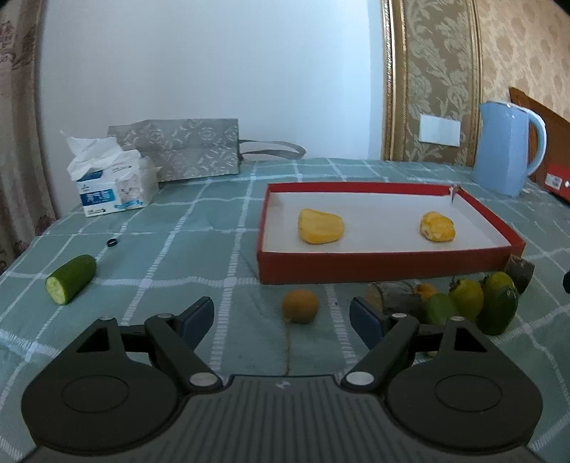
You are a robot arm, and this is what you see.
farther from camera: the grey bag at x=185, y=150 or the spot at x=448, y=283? Answer: grey bag at x=185, y=150
Tell me the distance from the viewpoint to the cut cucumber at x=70, y=279. In centimetres, please. Digits only. Answer: 20.2
What is the direct line distance between the grey bag at x=185, y=150 and the spot at x=341, y=84 in centimetres? Digits only. Answer: 53.5
From the camera, how far is the tissue box at x=114, y=182 in centimetres? Digits only. Answer: 37.2
